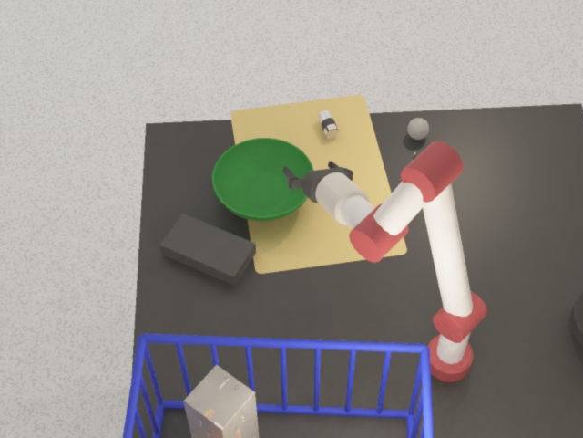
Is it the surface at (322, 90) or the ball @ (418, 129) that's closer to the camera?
The ball @ (418, 129)
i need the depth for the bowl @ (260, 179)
5.6 feet
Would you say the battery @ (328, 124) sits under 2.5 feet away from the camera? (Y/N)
N
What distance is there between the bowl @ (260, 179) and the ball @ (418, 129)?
1.0 feet
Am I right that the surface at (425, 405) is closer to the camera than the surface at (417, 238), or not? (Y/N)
Y
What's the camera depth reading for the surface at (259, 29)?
9.5 feet
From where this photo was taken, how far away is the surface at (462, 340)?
4.4 feet
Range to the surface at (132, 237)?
8.0 feet
